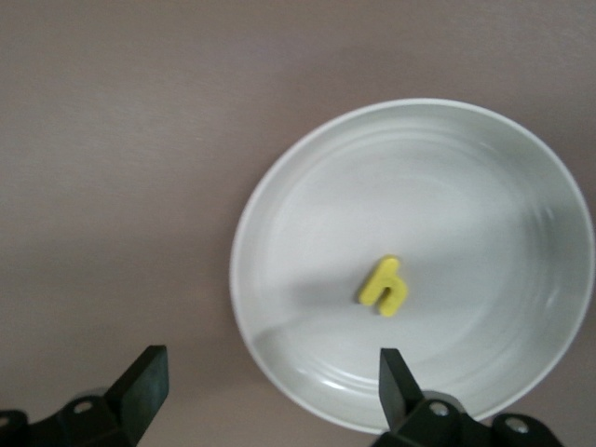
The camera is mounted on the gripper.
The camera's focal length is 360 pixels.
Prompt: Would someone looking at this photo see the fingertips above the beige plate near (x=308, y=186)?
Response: no

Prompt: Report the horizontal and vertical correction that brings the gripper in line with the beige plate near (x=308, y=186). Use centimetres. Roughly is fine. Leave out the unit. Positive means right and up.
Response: [2, 8]

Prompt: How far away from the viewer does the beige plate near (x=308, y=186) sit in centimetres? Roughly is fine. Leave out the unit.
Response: 20

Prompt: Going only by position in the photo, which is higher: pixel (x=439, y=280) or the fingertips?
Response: pixel (x=439, y=280)

